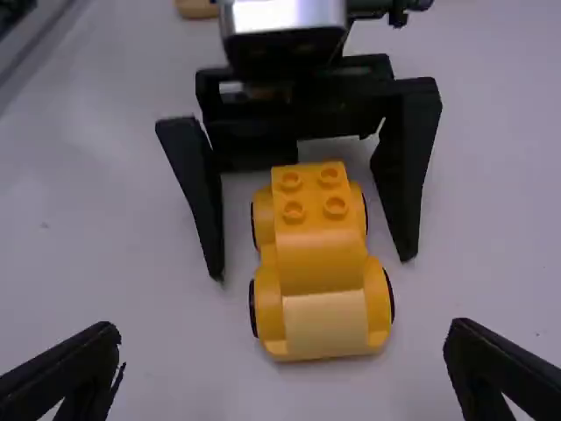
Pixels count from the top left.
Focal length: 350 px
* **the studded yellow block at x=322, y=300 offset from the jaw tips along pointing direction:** 0.033 metres
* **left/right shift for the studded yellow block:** right by 0.014 metres
